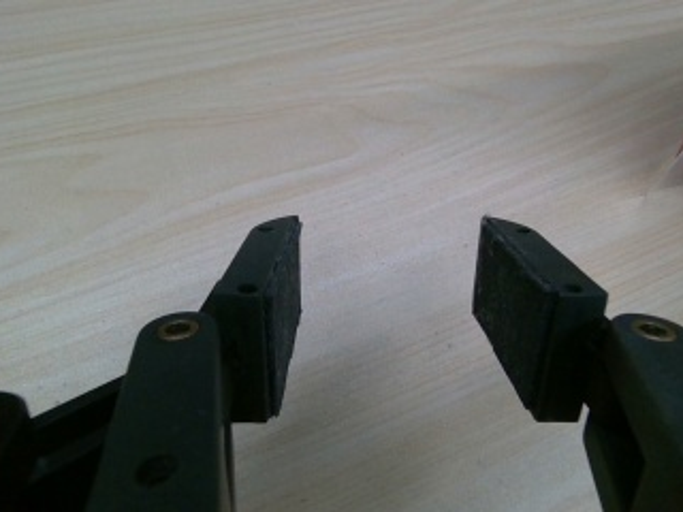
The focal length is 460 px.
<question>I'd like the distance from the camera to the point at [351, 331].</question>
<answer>I'd say 13.5 cm.</answer>
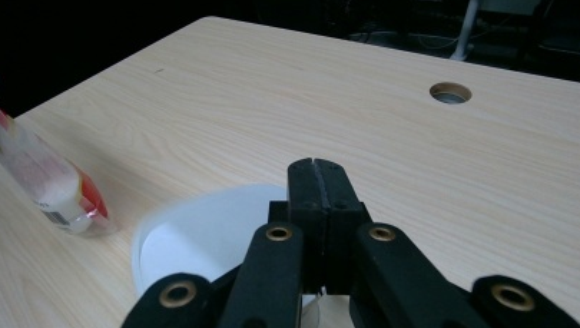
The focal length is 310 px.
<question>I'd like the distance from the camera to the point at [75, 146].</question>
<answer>I'd say 41.3 cm.</answer>
